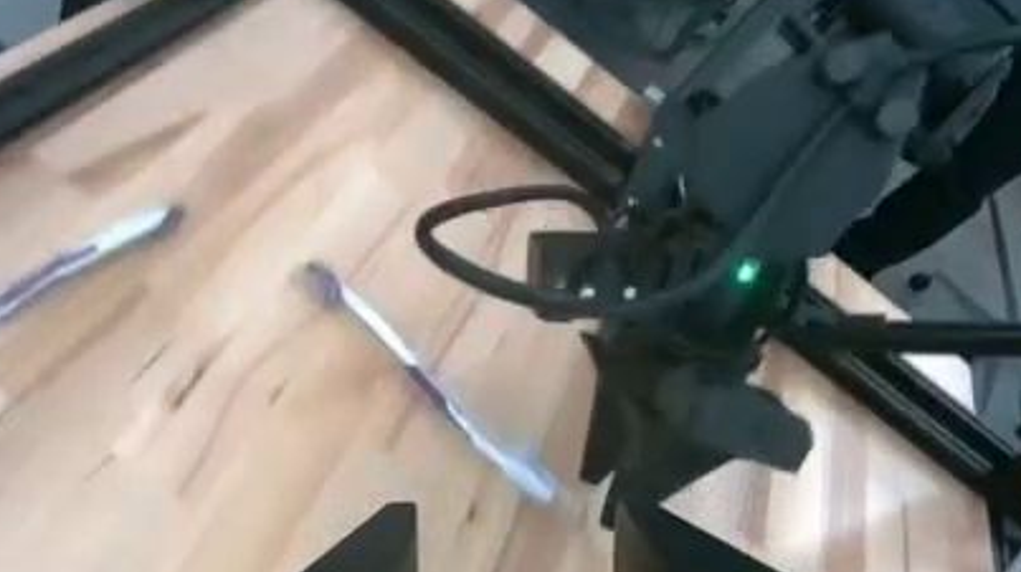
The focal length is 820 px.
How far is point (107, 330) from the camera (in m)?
0.384
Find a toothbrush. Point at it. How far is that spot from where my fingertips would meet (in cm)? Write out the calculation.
Where the fingertips would meet: pixel (527, 530), depth: about 11.0 cm
Toothbrush: pixel (528, 472), depth: about 46.3 cm
Forward = object depth - fingertip depth = 46.3 - 11.0 = 35.3 cm
Right of the fingertips: about 3.3 cm
Down from the fingertips: about 2.9 cm
Distance = sqrt(forward^2 + right^2 + down^2) = sqrt(35.3^2 + 3.3^2 + 2.9^2) = 35.6 cm
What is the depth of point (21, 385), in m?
0.350
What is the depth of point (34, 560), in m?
0.317
